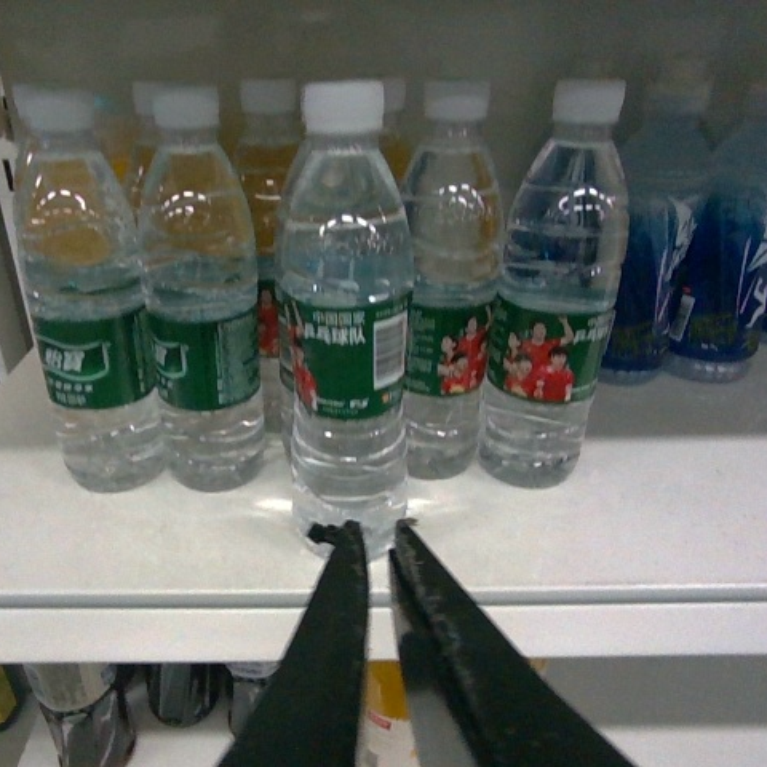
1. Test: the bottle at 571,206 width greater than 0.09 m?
no
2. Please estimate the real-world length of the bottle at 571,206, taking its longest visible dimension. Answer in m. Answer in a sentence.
It measures roughly 0.221 m.
